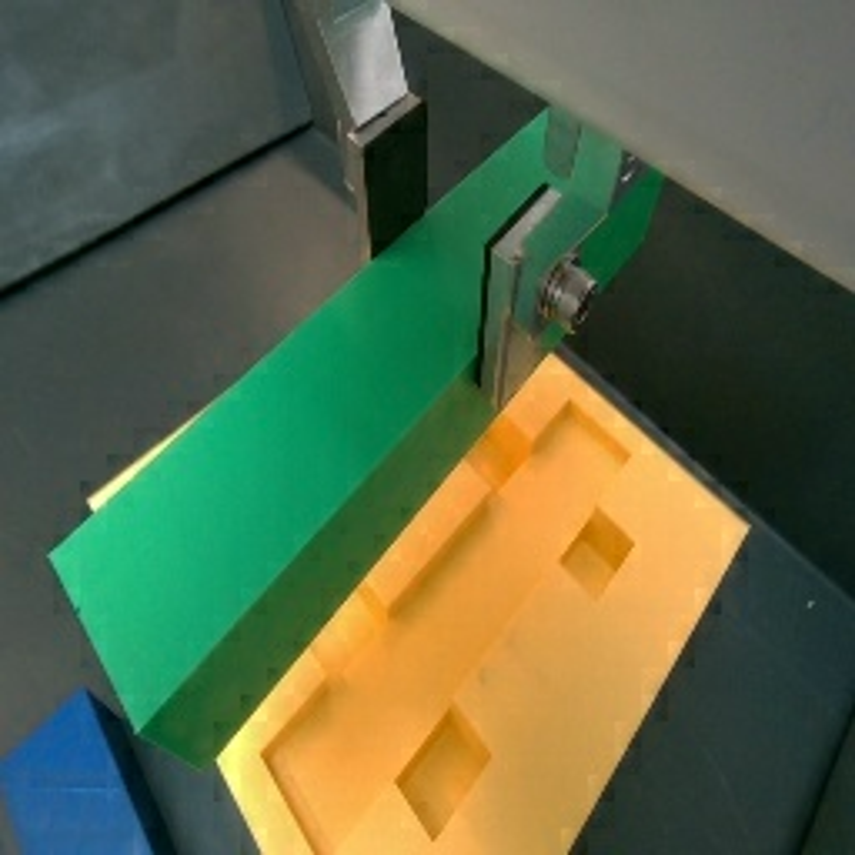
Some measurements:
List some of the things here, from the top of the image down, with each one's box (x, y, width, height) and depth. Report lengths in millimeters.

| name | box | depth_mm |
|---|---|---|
| yellow board with slots | [220, 357, 528, 498] | 216 |
| blue block | [0, 691, 174, 164] | 210 |

